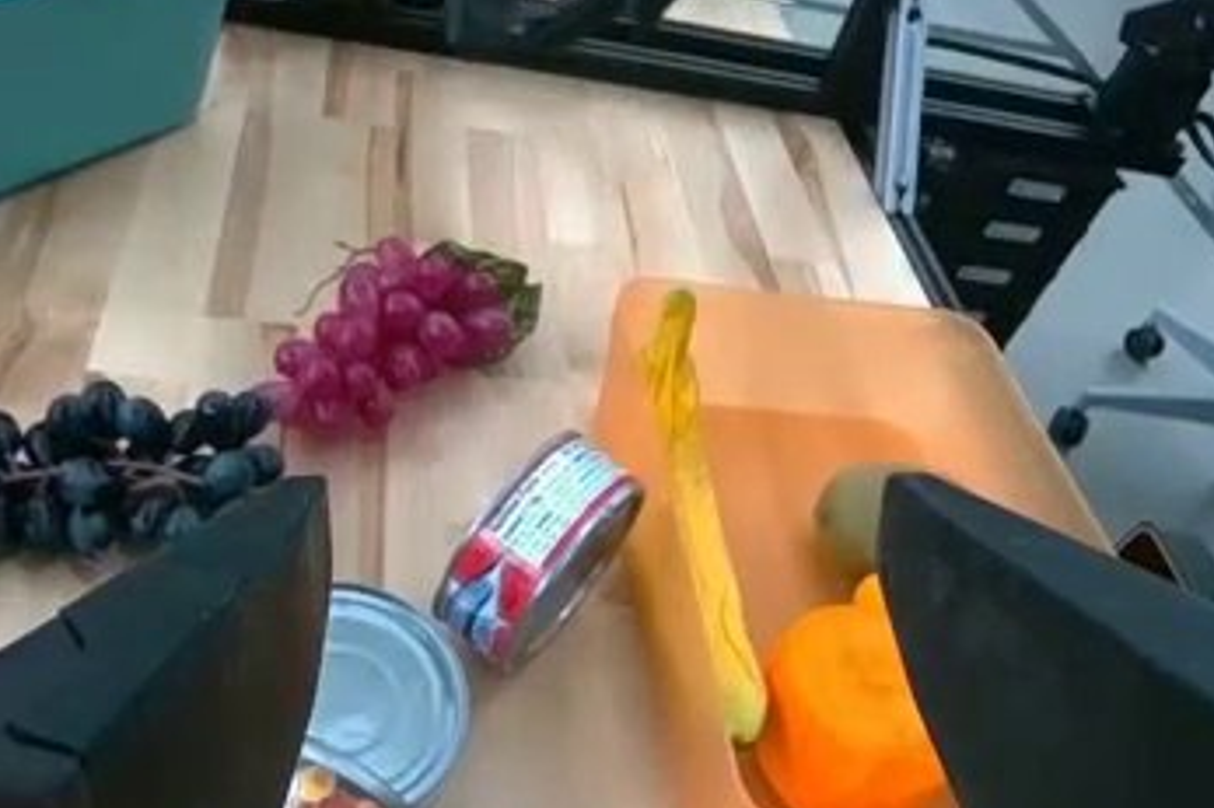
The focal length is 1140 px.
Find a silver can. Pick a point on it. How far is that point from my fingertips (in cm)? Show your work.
Where the fingertips would meet: pixel (614, 517), depth ≈ 11.0 cm
Silver can: pixel (537, 554), depth ≈ 37.7 cm
Forward = object depth - fingertip depth = 37.7 - 11.0 = 26.7 cm
Right of the fingertips ≈ -0.1 cm
Down from the fingertips ≈ 5.9 cm
Straight-line distance = √(forward² + right² + down²) = √(26.7² + (-0.1)² + 5.9²) = 27.3 cm
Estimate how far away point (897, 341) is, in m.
0.538
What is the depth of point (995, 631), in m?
0.085
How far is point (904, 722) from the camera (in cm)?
37.7
